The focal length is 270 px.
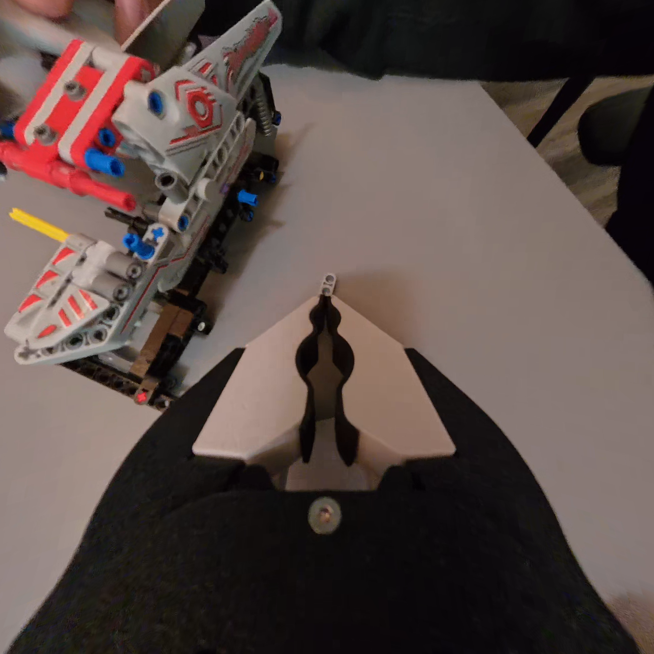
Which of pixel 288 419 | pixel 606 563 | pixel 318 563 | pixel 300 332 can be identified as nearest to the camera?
pixel 318 563

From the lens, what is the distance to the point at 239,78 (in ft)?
0.37

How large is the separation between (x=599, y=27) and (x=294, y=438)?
0.983 feet

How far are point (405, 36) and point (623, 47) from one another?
0.14 meters

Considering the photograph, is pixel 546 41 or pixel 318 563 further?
pixel 546 41

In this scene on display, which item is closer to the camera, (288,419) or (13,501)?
(288,419)

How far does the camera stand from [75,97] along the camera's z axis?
0.08 metres

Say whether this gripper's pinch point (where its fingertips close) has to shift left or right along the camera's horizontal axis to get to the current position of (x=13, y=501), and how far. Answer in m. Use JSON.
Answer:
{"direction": "left", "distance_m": 0.150}

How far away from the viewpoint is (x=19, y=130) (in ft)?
0.26

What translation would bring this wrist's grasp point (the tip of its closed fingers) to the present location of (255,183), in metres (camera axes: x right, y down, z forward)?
(-0.048, -0.082, 0.031)

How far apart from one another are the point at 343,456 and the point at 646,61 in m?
0.32

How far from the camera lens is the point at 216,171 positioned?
0.361ft

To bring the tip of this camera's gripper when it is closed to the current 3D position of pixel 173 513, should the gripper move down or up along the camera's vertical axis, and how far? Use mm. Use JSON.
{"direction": "down", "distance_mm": 50}

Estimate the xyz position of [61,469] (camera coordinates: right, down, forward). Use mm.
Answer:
(-131, 70, 135)

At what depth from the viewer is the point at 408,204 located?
0.595 feet

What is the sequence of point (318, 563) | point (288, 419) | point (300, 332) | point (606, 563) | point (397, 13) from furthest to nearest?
point (397, 13) → point (606, 563) → point (300, 332) → point (288, 419) → point (318, 563)

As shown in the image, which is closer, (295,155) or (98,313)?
(98,313)

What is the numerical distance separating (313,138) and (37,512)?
10.40 inches

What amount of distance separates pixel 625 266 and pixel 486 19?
0.595 feet

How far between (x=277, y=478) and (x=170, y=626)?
0.04 meters

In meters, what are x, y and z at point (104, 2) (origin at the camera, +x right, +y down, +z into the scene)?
(-0.107, -0.156, 0.132)

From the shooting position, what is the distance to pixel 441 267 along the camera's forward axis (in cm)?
16.9

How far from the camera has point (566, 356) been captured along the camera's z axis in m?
0.15

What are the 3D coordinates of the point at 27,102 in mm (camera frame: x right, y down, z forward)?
(-99, -74, 91)

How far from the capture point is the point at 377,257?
17.0 cm

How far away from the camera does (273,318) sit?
6.24 inches

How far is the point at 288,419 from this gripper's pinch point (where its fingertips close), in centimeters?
9.0
